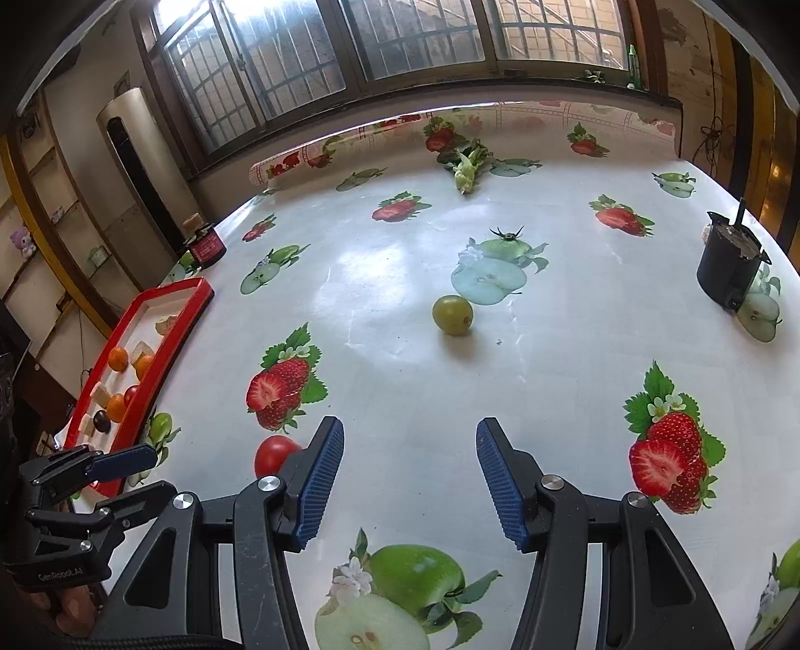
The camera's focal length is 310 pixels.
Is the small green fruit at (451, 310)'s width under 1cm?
no
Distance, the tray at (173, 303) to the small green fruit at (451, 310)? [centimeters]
42.0cm
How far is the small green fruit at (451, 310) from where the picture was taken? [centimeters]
19.6cm
